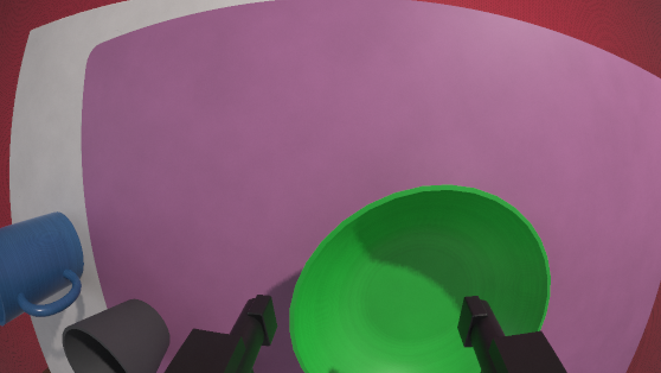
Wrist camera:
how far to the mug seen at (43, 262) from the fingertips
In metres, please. about 0.279 metres
